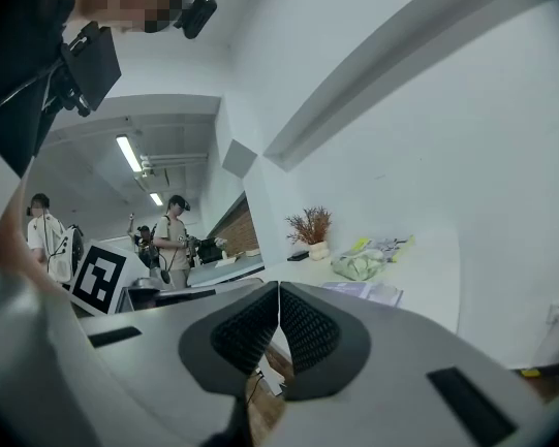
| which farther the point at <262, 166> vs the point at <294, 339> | The point at <262, 166>. |
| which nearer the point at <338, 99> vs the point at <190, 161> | The point at <338, 99>. |
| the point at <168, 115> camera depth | 76.5 in. |
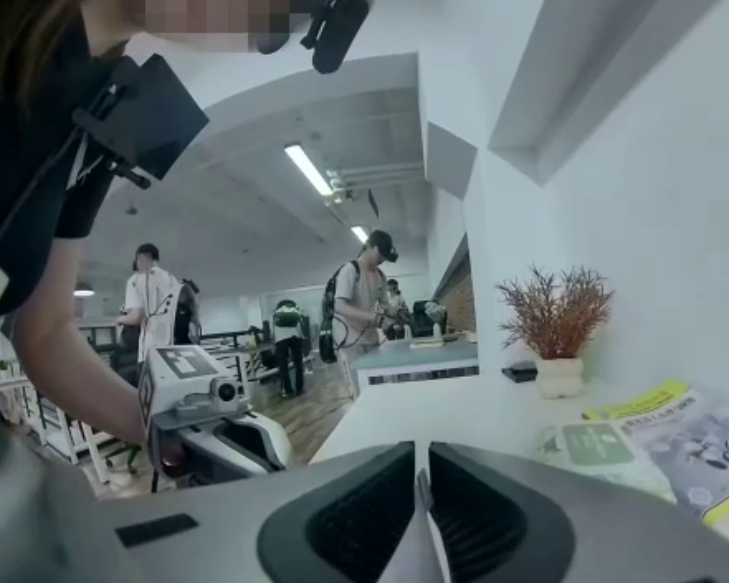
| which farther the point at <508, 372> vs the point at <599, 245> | The point at <508, 372>. |
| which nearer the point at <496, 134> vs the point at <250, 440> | The point at <250, 440>. |
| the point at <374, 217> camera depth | 190.0 in. |
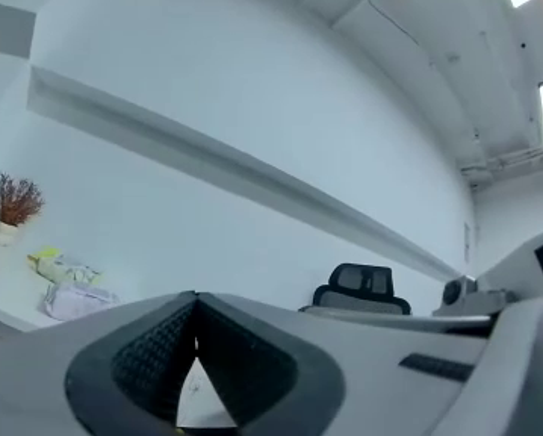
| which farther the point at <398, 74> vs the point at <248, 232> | The point at <398, 74>. |
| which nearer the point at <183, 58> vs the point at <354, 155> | The point at <183, 58>. |
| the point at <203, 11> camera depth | 37.8 in. |
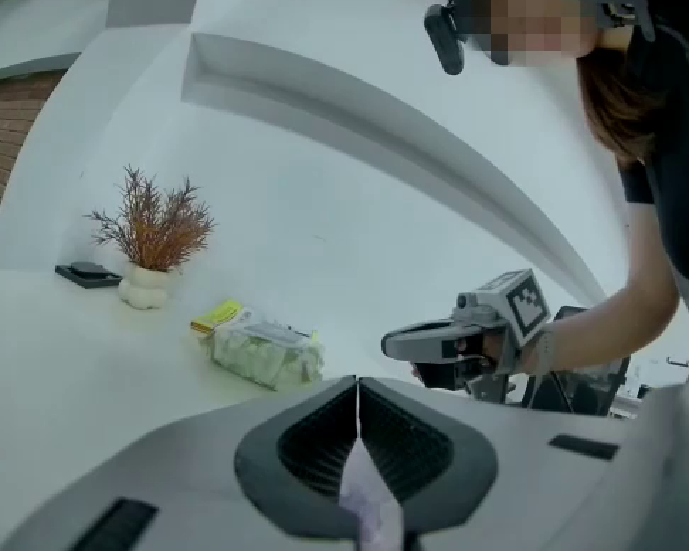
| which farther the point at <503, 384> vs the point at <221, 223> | The point at <221, 223>. |
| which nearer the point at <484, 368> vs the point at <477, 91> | The point at <484, 368>. |
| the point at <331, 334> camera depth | 24.3 in. |
